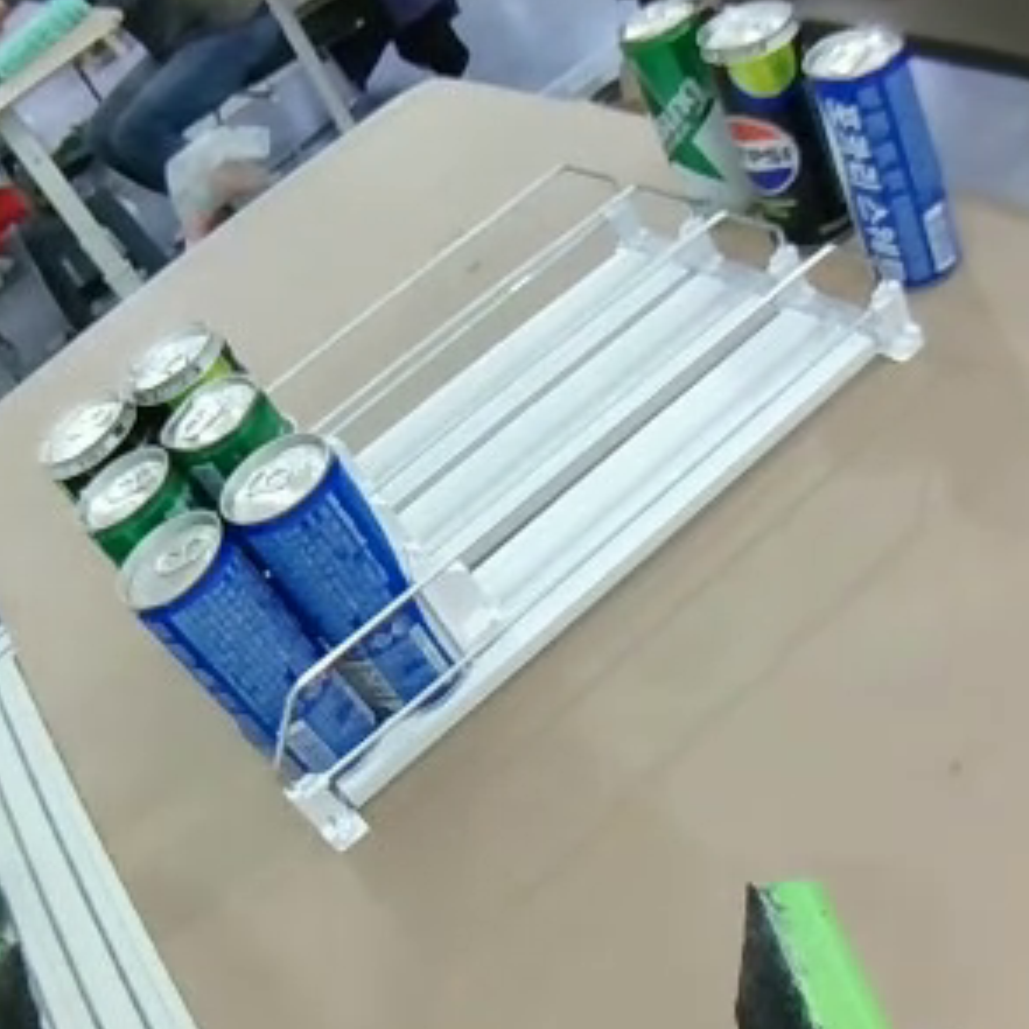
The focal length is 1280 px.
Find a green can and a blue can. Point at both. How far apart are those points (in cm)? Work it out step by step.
Green can: pixel (222, 418), depth ~ 56.6 cm
Blue can: pixel (292, 502), depth ~ 49.2 cm
Gap across the image ~ 6.1 cm
Depth gap = 56.6 - 49.2 = 7.4 cm
Total distance = sqrt(gap across the image**2 + depth gap**2) = sqrt(6.1**2 + 7.4**2) = 9.6 cm
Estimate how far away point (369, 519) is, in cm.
52.2
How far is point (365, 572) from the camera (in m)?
0.521
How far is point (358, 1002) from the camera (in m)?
0.496
